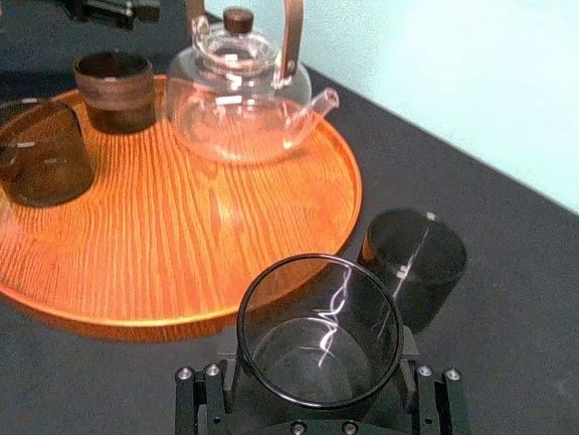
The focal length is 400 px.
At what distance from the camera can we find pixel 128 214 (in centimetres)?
31.9

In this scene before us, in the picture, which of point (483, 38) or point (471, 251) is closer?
point (471, 251)

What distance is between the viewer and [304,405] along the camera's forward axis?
15.2cm

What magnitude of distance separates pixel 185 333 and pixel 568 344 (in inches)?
10.30

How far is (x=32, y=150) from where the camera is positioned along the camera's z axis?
0.281m

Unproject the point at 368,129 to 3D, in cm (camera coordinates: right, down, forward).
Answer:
(9.2, -10.3, 46.0)

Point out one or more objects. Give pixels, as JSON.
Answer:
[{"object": "dark glass", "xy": [319, 328]}]

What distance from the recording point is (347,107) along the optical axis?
49.6 centimetres

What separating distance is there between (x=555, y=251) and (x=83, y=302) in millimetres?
376

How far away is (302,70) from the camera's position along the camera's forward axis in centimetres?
36.1

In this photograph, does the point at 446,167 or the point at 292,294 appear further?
the point at 446,167

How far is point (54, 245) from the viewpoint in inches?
11.35

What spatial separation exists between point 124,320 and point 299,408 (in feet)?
0.421

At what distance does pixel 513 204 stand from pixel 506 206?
0.010 metres

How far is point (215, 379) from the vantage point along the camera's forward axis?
0.150 m

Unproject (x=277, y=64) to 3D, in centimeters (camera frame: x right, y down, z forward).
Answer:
(-1.0, -12.9, 33.6)

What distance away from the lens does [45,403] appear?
21.4 cm

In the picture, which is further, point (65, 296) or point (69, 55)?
point (69, 55)
